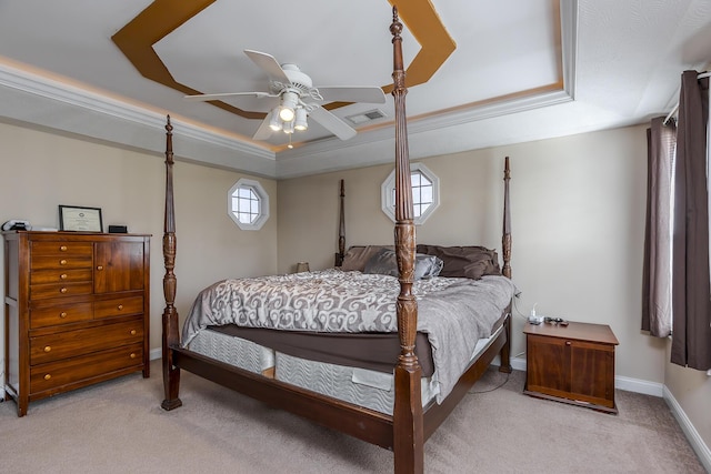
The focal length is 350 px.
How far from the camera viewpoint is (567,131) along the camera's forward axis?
3.25 m

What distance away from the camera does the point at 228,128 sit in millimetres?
4074

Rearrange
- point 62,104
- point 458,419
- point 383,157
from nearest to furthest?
1. point 458,419
2. point 62,104
3. point 383,157

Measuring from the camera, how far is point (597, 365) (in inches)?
103

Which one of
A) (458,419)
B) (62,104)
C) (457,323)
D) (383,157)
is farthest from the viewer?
(383,157)

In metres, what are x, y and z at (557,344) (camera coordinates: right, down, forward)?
(1.57, 0.84, 2.73)

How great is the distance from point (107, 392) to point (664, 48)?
456cm

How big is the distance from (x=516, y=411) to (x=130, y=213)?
4.05 metres

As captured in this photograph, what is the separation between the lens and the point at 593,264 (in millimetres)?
3205

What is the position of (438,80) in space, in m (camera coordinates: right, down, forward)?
(0.67, -1.26, 2.83)

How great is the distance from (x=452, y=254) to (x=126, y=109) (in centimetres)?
340

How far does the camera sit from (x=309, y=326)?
6.46 ft

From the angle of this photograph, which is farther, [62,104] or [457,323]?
[62,104]

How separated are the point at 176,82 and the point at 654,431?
14.1ft

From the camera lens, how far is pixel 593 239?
10.5 ft

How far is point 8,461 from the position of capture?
2.04 m

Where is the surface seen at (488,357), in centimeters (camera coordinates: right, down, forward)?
(97, 88, 257)

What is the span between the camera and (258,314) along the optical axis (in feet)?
7.18

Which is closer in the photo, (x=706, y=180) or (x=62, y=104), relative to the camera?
(x=706, y=180)

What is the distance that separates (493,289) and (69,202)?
3.85 meters

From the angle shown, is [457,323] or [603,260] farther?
[603,260]

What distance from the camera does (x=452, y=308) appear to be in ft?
6.35

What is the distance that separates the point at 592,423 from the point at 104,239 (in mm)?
4072
